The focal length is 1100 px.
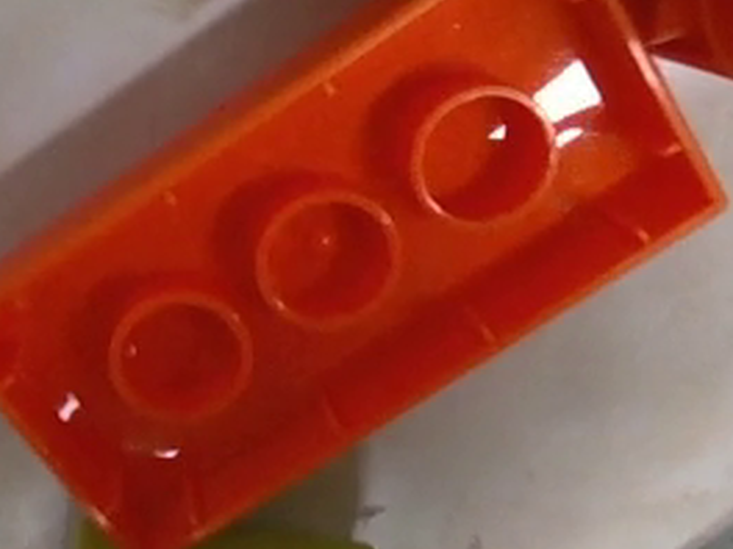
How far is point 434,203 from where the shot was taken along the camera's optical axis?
97 mm

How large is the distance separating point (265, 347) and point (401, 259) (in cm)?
1.5

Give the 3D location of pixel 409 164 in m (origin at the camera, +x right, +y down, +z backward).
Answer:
(0.003, -0.009, -0.096)

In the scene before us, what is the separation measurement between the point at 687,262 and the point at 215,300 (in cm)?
5.2

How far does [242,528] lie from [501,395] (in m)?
0.03

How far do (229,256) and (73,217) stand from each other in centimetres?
1.5

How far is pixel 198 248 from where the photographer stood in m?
0.10

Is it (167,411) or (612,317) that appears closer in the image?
(167,411)

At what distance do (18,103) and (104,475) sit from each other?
36 millimetres

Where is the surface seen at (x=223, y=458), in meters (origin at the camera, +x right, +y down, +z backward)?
(-0.014, 0.018, -0.105)

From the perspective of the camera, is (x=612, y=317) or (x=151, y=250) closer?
(x=151, y=250)

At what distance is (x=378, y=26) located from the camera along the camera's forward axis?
0.293 ft

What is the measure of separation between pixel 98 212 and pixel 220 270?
1.3 centimetres

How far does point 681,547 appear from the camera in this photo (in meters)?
0.13

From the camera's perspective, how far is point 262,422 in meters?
0.10

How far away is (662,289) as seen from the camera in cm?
12.0

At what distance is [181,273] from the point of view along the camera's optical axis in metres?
0.10

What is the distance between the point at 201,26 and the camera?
0.328 feet

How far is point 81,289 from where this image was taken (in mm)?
97

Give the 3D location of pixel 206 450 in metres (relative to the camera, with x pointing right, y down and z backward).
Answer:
(-0.016, 0.017, -0.105)
